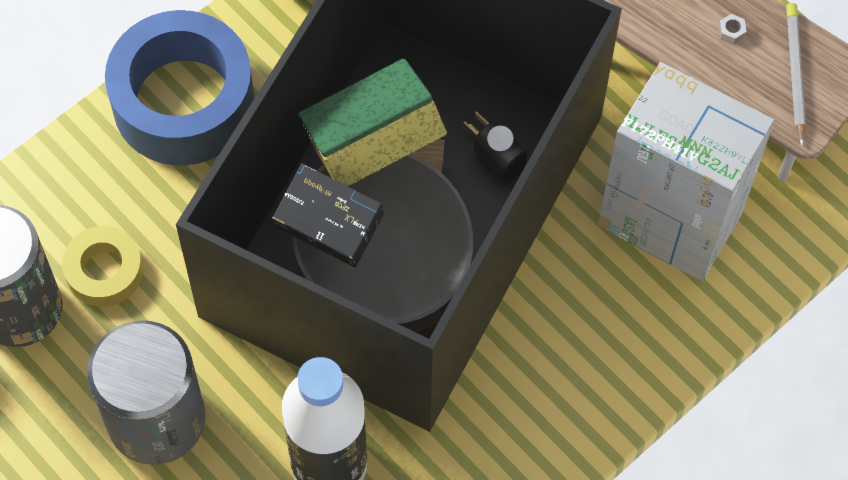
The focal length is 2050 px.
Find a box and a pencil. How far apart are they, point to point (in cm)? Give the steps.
Box: pixel (328, 215), depth ≈ 145.0 cm
Pencil: pixel (796, 70), depth ≈ 157.6 cm
Gap across the image ≈ 37.2 cm
Depth gap = 157.6 - 145.0 = 12.6 cm
Straight-line distance = sqrt(gap across the image^2 + depth gap^2) = sqrt(37.2^2 + 12.6^2) = 39.3 cm
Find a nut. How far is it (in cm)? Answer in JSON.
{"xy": [735, 23], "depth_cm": 159.6}
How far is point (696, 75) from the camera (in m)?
1.583
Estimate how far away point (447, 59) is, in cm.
166.1
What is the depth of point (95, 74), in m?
2.722
